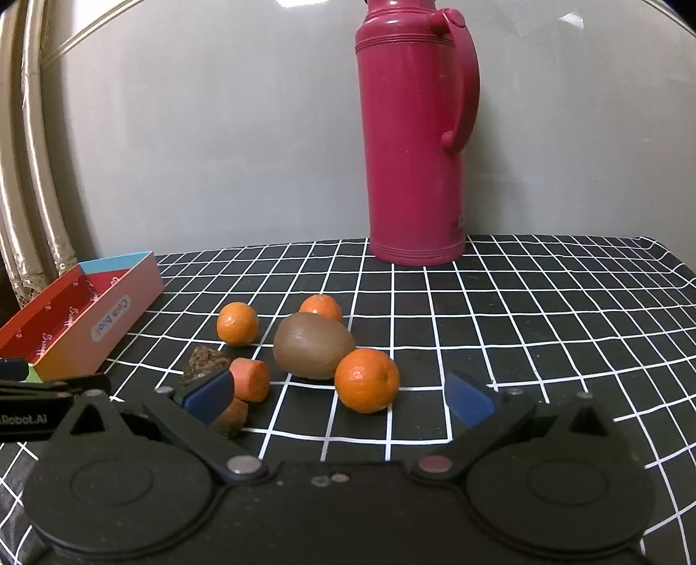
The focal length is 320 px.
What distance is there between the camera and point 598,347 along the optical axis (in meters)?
0.219

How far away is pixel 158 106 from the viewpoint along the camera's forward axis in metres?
0.437

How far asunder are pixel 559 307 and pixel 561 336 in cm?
5.4

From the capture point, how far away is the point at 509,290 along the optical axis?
1.049ft

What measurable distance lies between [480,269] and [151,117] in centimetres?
59.2

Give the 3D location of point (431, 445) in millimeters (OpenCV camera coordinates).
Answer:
(56, 93, 178)

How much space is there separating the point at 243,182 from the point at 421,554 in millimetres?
539

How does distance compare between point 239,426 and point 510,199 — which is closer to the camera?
point 239,426

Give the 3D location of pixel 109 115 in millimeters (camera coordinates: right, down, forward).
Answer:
(-458, -357, 446)

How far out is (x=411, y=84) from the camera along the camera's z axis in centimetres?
28.8

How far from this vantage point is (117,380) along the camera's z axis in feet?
0.805

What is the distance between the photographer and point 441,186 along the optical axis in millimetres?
343

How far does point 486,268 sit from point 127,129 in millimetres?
658

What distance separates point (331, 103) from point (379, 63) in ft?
0.466

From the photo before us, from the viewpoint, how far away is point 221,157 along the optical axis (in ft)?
1.566

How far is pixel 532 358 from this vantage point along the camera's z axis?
22.8 cm

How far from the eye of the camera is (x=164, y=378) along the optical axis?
0.814 ft

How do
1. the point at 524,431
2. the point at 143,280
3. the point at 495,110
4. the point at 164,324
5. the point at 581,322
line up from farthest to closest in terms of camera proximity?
the point at 495,110
the point at 143,280
the point at 164,324
the point at 581,322
the point at 524,431

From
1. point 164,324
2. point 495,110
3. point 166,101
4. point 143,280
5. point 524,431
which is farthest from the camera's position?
point 166,101

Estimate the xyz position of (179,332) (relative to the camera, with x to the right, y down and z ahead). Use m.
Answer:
(-0.169, 0.040, 0.310)

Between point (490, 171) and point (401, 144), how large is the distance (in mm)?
193

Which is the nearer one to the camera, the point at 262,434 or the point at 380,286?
the point at 262,434

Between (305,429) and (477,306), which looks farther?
(477,306)
